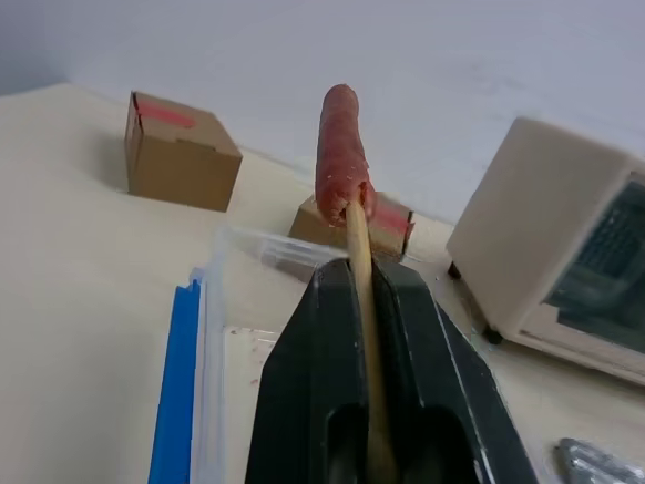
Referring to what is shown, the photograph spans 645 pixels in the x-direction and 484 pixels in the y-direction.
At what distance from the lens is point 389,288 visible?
0.247 ft

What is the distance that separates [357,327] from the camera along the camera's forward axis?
6.6 cm

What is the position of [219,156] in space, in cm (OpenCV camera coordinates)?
(-8.8, -7.4, 37.9)

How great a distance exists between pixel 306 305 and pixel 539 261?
33.5 cm

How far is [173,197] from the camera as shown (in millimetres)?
384

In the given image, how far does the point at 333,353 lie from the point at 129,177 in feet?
1.198

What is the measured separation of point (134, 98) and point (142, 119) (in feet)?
0.259

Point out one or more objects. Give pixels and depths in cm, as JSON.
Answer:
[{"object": "wooden skewer", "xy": [358, 268], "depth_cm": 8.8}]

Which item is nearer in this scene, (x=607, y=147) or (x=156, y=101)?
(x=607, y=147)

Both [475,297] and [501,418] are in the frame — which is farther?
[475,297]

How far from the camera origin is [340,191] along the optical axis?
0.112 metres

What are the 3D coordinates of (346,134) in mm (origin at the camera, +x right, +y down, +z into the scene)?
(7, -33, 135)

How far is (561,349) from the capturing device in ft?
1.188

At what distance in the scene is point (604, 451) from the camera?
28.8 cm

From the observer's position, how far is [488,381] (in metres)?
0.062

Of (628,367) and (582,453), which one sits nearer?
(582,453)

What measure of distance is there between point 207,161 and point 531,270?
29.0 centimetres

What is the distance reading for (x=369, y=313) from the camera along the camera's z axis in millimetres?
78
